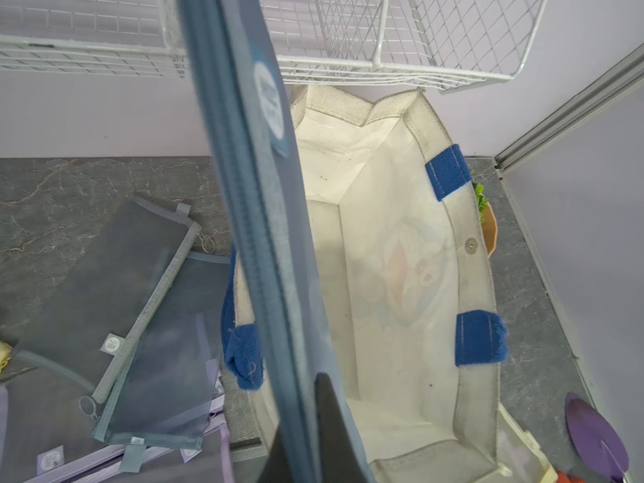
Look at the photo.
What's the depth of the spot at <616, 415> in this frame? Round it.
Depth: 51 cm.

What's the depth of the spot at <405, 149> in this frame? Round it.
Depth: 30 cm.

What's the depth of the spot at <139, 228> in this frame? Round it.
Depth: 38 cm.

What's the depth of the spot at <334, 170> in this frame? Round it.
Depth: 34 cm.

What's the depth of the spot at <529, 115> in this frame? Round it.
Depth: 54 cm.

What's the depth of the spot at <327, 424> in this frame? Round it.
Depth: 7 cm.

